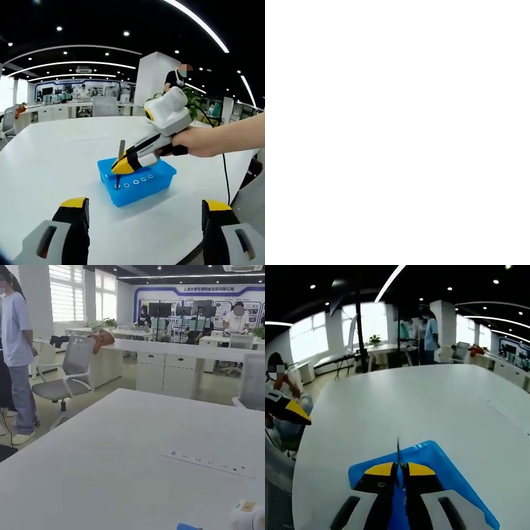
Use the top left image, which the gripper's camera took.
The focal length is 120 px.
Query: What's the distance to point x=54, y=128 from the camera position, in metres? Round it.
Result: That's 0.68 metres.
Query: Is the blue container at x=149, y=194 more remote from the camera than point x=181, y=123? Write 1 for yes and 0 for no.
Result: 1
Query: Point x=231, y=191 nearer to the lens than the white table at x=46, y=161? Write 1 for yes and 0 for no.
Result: 1
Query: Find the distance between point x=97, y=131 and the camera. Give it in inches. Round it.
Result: It's about 27 inches away.
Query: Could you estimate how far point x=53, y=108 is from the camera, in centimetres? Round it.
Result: That's 207 centimetres.
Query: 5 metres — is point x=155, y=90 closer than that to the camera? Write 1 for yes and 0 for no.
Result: 1
